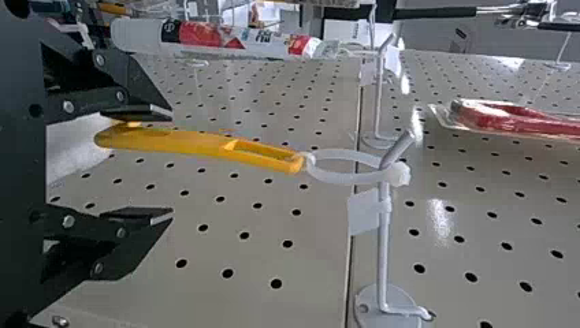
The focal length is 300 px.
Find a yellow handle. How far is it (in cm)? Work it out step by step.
Location: (123, 137)
Endpoints: (99, 132), (303, 160)
Apparent size = sqrt((303 - 99)**2 + (160 - 132)**2) = 206 px
Physical size ~ 8.5 cm
Distance = focal length * physical size / apparent size = 300 * 8.5 / 206 = 12.4 cm
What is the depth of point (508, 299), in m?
0.16
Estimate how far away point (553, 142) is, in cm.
30.0
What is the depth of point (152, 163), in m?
0.26
